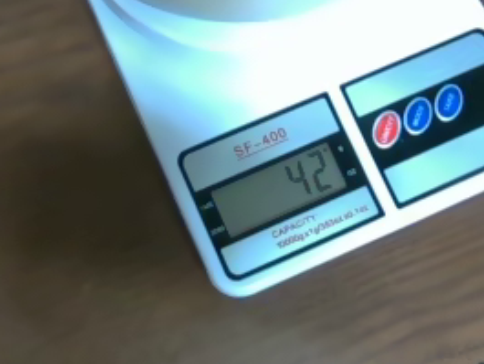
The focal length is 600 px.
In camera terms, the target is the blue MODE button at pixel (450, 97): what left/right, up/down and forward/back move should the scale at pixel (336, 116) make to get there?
right by 4.7 centimetres, up by 0.8 centimetres, forward by 0.2 centimetres
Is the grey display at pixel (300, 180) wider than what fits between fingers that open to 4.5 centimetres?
no
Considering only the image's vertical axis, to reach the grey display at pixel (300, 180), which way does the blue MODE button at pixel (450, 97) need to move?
down
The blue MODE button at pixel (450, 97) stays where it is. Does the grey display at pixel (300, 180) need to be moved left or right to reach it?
right
